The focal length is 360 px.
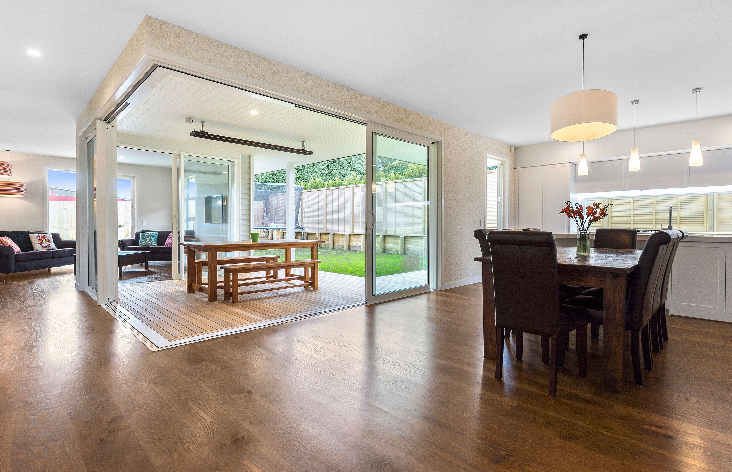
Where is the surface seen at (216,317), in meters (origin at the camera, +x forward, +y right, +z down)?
(3.79, -1.55, 0.85)

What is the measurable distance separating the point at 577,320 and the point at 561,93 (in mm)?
3182

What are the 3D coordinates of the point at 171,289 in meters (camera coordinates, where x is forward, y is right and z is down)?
(5.49, -2.93, 0.81)

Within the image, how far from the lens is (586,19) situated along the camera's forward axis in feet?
9.09

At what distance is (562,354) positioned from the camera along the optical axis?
2.52m

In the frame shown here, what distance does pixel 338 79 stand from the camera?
12.8 feet

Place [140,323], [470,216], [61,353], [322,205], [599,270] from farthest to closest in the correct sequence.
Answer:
[322,205], [470,216], [140,323], [61,353], [599,270]

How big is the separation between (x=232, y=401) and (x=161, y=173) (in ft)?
29.7

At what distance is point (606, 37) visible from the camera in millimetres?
3027

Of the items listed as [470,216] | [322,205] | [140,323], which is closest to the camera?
[140,323]

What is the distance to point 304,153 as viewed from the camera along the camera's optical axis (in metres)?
6.64

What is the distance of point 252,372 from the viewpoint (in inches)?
93.1

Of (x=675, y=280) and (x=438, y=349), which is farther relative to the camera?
(x=675, y=280)

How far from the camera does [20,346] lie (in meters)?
2.87

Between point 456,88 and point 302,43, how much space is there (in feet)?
6.26

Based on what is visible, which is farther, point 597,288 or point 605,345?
point 597,288

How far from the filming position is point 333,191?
35.3ft

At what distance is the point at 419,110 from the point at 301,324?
3.24m

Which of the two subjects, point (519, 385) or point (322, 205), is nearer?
point (519, 385)

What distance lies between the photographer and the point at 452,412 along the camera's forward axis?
1861 mm

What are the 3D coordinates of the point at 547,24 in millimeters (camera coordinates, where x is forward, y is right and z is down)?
(2850, 1423, -1654)

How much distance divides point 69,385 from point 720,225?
25.4ft

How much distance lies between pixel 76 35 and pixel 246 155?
435cm
